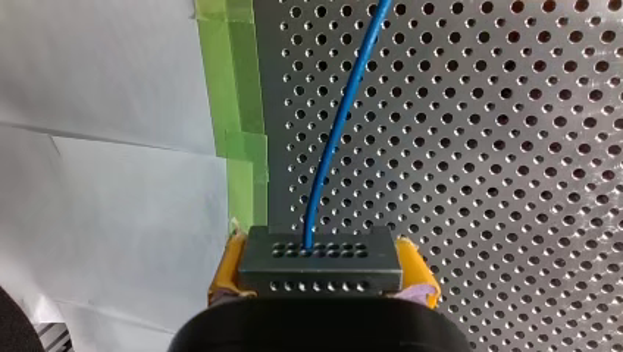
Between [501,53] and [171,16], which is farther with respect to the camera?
[171,16]

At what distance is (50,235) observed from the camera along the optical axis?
532mm

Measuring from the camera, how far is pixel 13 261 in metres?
0.573

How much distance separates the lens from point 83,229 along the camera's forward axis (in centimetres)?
51.0

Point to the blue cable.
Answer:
(338, 132)

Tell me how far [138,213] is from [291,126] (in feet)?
0.674

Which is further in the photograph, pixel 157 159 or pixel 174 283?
pixel 174 283

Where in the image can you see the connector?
(321, 257)

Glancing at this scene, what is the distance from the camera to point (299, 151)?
0.392m

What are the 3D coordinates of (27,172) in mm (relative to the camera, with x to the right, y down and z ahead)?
(-318, -18, 493)

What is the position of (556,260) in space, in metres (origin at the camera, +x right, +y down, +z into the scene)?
(0.207, 0.061, 0.379)

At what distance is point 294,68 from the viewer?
365 millimetres

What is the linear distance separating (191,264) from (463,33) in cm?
35.1

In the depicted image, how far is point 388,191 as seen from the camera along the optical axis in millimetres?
386

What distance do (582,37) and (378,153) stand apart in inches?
6.53

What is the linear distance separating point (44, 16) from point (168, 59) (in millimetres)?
129

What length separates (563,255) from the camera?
370mm

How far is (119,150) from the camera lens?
443 mm

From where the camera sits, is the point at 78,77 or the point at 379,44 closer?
the point at 379,44
